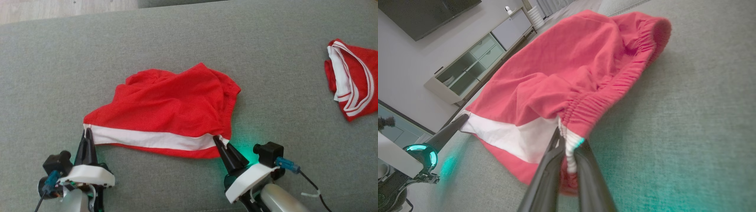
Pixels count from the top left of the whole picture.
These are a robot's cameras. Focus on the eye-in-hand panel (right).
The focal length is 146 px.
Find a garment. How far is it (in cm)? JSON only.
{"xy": [567, 68], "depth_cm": 18.3}
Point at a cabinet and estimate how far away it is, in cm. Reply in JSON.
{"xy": [475, 64], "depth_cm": 187.1}
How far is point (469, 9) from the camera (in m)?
2.007
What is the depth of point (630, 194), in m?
0.090
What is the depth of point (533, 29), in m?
2.813
